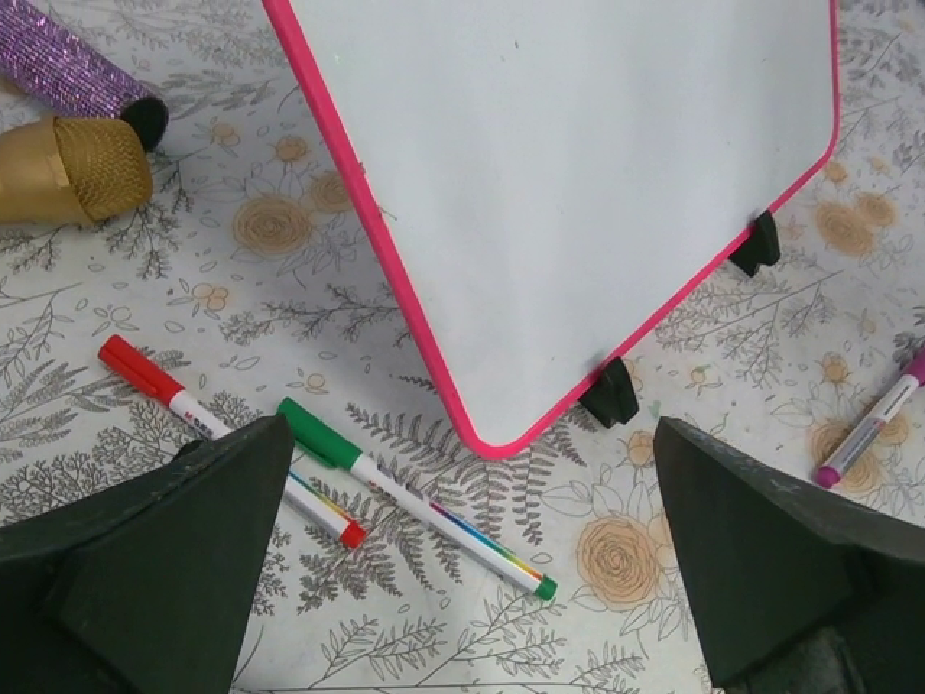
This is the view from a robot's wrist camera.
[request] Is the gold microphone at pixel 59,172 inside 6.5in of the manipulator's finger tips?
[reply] No
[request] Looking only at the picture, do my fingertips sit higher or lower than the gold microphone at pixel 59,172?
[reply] Lower
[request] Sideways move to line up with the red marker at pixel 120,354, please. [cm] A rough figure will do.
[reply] 15 to the left
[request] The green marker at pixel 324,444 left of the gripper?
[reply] Yes
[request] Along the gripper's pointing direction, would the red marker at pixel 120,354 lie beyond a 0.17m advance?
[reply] No
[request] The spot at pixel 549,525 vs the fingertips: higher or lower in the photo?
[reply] Lower
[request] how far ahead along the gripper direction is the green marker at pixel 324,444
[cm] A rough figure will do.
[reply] 6
